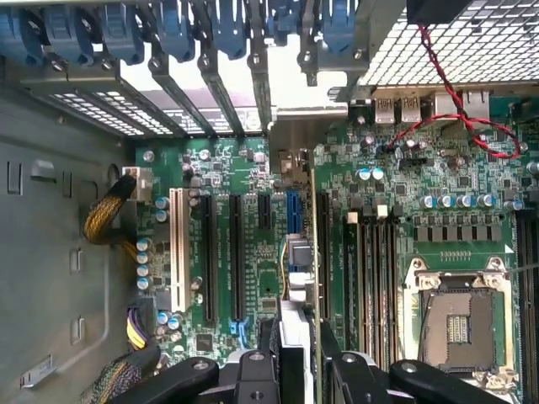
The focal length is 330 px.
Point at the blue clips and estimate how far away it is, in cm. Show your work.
Pixel: (177, 30)
Opposite edges: (158, 34), (190, 27)
Span in the image = √((190 - 158)² + (34 - 27)²) = 33 px
Real span ≈ 1.2 cm
Distance from the camera = focal length × real span / span in the image = 330 × 1.2 / 33 = 12.0 cm
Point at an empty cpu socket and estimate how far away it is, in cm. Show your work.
Pixel: (459, 324)
Opposite edges: (462, 289), (462, 373)
Span in the image = 373 - 289 = 84 px
Real span ≈ 6.0 cm
Distance from the camera = focal length × real span / span in the image = 330 × 6.0 / 84 = 23.6 cm
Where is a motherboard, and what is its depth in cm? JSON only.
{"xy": [236, 168], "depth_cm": 24.4}
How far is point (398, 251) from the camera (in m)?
0.239
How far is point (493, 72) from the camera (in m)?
0.189
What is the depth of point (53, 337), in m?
0.165
